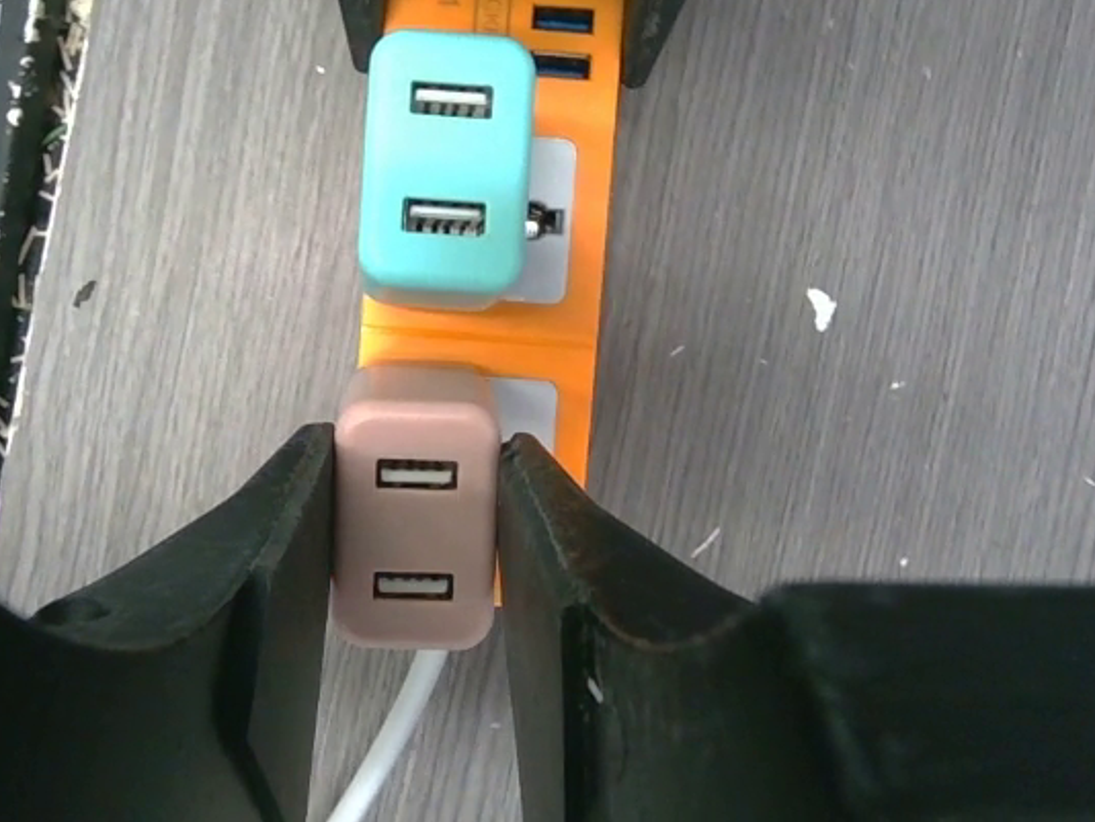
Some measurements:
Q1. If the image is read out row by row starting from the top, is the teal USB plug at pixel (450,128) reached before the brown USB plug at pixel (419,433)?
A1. Yes

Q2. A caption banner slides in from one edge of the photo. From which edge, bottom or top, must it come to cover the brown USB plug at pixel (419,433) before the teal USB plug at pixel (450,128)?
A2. Bottom

